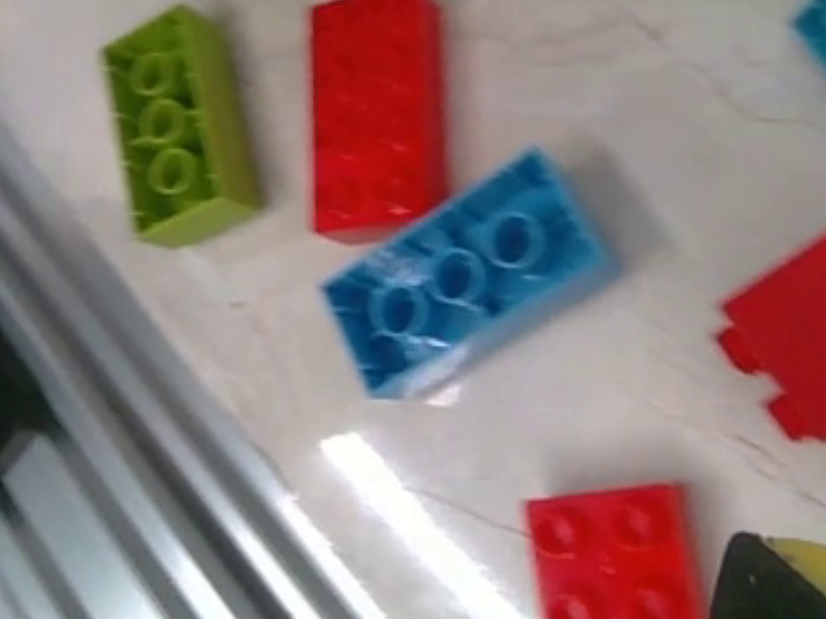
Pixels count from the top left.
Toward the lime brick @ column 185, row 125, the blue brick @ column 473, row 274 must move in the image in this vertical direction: up.
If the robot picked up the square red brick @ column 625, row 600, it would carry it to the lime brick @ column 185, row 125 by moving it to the left in the frame.
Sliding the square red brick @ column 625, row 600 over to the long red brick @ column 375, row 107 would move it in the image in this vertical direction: up.
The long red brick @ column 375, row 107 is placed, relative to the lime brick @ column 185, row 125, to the right in this shot.
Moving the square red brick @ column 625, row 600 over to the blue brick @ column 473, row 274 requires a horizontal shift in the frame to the left.
